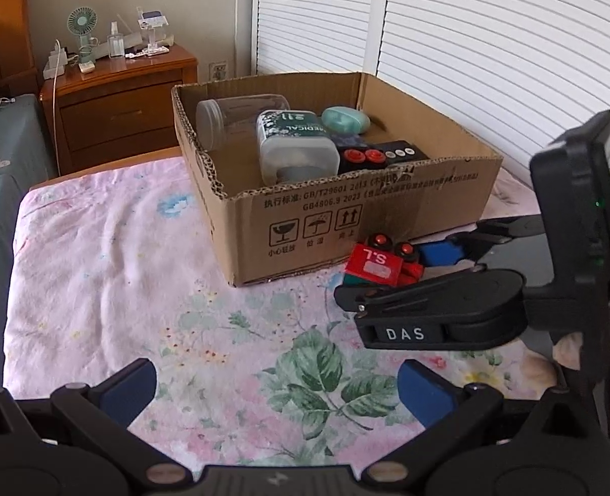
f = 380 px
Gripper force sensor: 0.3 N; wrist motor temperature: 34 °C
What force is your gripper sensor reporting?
My gripper sensor is reporting a force of 0.3 N.
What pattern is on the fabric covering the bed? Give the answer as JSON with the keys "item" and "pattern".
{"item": "bed covering", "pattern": "flowers and green leaves on a pale pink background"}
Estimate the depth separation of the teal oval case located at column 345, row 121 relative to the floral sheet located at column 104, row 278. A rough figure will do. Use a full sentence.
Relative to the floral sheet located at column 104, row 278, the teal oval case located at column 345, row 121 is further back by 0.17 metres.
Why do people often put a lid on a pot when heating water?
A lid traps heat and steam, so the water boils faster and uses less energy.
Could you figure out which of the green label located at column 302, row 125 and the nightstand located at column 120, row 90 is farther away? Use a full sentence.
Of the two, the green label located at column 302, row 125 and the nightstand located at column 120, row 90, the farther is the nightstand.
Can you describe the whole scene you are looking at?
An open cardboard box holding several containers and other items sits on a bed with a floral cover. A black gripper arm reaches in from the right, next to a small red item in front of the box. Behind the bed are a wooden nightstand with a small fan on it and white slatted doors.
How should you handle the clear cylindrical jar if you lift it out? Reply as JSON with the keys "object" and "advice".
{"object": "clear cylindrical jar", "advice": "Grip it gently around the body, since it may be smooth and could roll or crack if squeezed hard."}
